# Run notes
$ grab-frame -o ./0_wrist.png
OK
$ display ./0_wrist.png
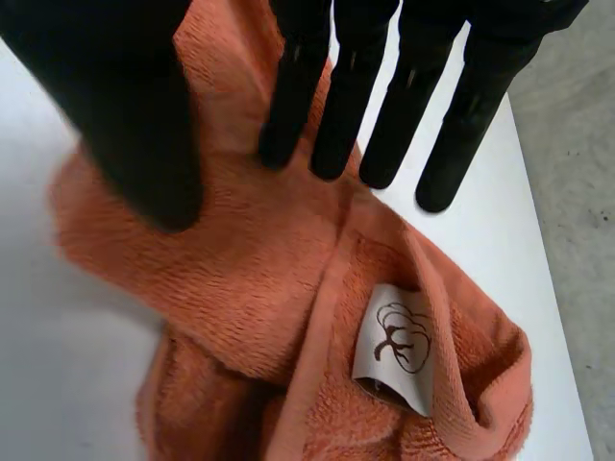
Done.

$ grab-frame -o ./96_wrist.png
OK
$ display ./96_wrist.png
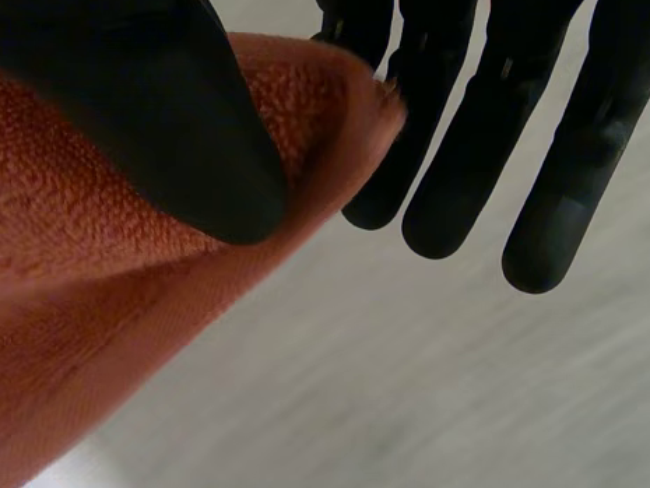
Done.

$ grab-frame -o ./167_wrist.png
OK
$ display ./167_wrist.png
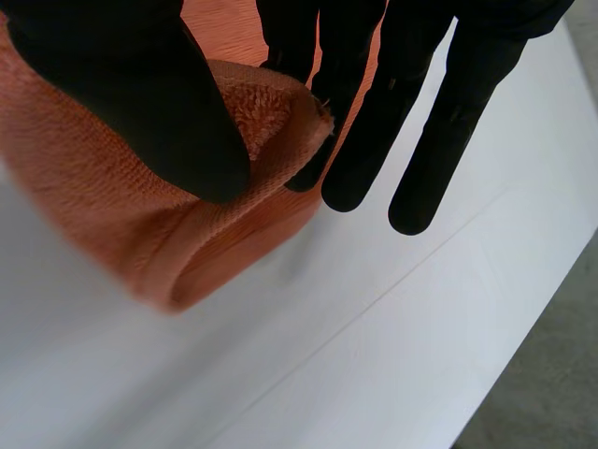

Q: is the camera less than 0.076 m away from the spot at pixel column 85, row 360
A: No.
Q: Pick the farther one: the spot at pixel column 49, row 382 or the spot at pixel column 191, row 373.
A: spot at pixel column 191, row 373
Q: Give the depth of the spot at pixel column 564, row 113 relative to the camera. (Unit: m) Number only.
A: 0.497
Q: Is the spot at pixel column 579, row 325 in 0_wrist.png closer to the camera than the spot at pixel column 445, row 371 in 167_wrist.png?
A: No.
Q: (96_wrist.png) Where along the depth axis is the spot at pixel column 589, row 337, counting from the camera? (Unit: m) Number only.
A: 0.548
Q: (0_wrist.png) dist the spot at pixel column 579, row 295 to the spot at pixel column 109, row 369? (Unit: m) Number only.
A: 0.574
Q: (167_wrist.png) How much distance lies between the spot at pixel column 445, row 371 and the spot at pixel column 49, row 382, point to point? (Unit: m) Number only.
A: 0.294
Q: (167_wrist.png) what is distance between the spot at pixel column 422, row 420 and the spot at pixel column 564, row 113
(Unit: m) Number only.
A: 0.451
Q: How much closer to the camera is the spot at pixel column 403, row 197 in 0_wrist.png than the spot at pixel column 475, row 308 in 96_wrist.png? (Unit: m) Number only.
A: 0.235
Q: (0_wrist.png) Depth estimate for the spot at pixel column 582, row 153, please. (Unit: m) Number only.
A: 0.517
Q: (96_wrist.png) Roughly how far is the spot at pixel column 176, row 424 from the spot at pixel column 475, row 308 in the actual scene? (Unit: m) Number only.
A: 0.325
